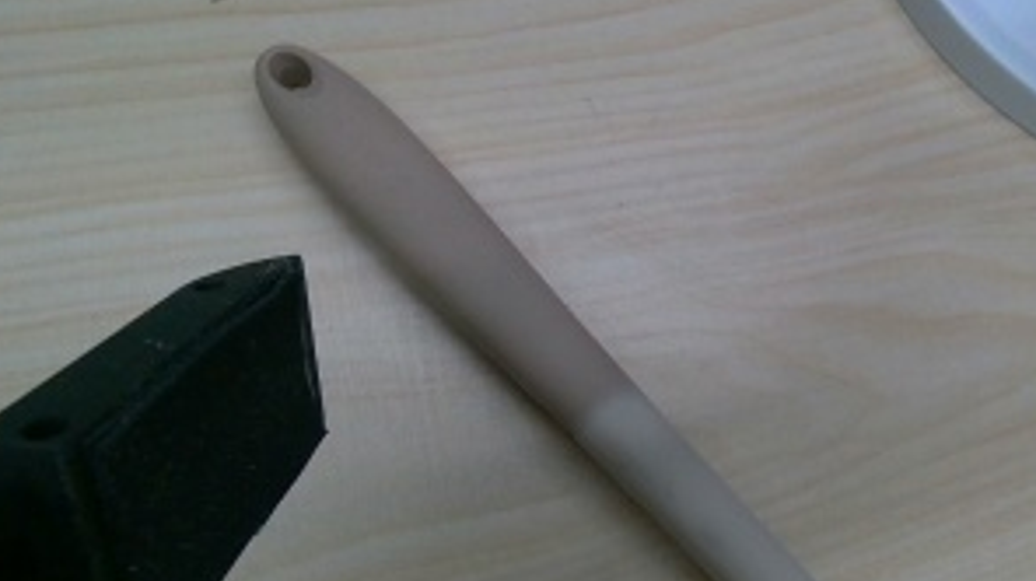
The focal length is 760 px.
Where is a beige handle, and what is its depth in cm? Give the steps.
Position in the image: (488, 299)
Opposite edges: (549, 417), (612, 360)
Span in the image = √((612 - 549)² + (417 - 360)²) = 85 px
True span ≈ 1.7 cm
Depth = focal length · true span / span in the image = 760 · 1.7 / 85 = 15.2 cm
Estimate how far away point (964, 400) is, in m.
0.176
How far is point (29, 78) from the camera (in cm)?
18.4
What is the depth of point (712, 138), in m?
0.198
